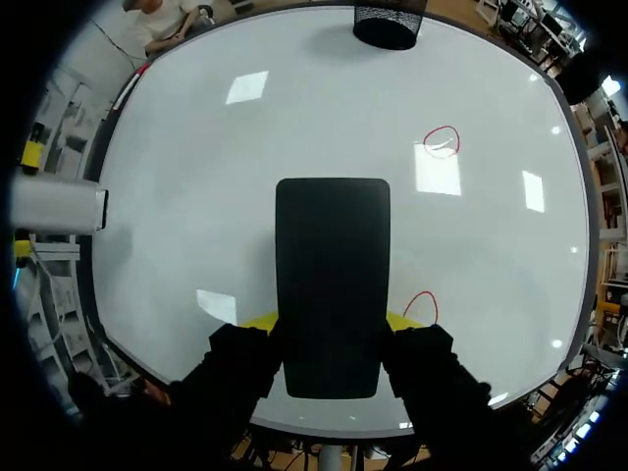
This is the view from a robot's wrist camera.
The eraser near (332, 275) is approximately 48 mm in width.
